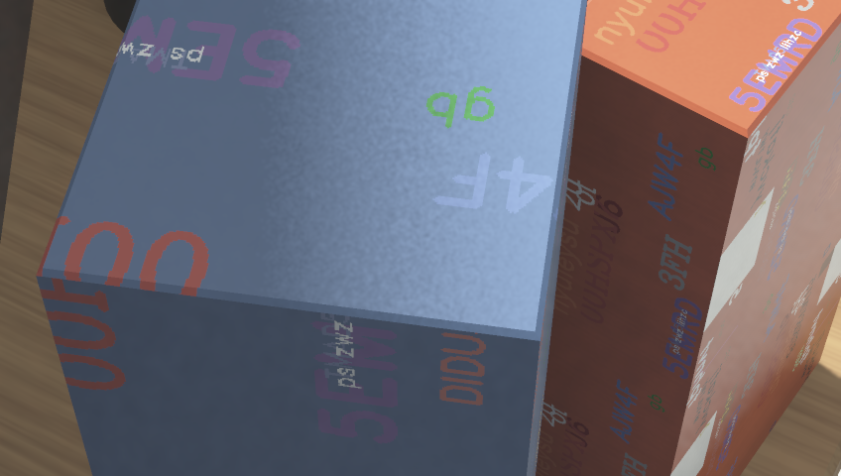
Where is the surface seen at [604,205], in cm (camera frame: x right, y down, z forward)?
(3.2, -0.6, 30.0)

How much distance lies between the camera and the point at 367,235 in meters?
0.23

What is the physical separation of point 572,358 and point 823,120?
0.07 metres

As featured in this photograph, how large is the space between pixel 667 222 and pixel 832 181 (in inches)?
2.53

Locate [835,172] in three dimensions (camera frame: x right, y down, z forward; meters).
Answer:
(0.081, -0.013, 0.341)

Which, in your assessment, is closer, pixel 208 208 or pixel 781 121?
pixel 208 208

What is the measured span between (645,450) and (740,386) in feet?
0.10

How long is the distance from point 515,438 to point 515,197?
34 mm

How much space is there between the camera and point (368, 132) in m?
0.24

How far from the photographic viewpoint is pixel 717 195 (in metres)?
0.28

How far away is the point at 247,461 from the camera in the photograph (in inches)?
10.17

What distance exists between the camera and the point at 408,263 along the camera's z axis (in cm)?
22.9

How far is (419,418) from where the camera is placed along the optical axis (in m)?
0.24

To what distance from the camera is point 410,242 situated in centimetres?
23.1

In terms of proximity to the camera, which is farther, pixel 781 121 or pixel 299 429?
pixel 781 121

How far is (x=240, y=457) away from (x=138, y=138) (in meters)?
0.05

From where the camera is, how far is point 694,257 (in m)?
0.29

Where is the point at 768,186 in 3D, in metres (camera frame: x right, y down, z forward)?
(0.059, -0.009, 0.295)

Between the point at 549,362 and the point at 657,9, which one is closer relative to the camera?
the point at 657,9

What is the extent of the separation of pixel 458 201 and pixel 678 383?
0.336 feet

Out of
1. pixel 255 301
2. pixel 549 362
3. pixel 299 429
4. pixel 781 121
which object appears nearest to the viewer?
pixel 255 301

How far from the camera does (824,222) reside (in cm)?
35.7

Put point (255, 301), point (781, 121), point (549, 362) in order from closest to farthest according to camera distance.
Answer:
point (255, 301) < point (781, 121) < point (549, 362)
